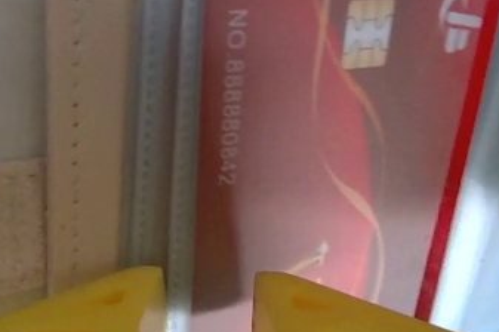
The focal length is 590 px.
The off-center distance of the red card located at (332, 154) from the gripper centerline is 2.1 cm right.
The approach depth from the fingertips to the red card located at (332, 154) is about 1.5 cm.
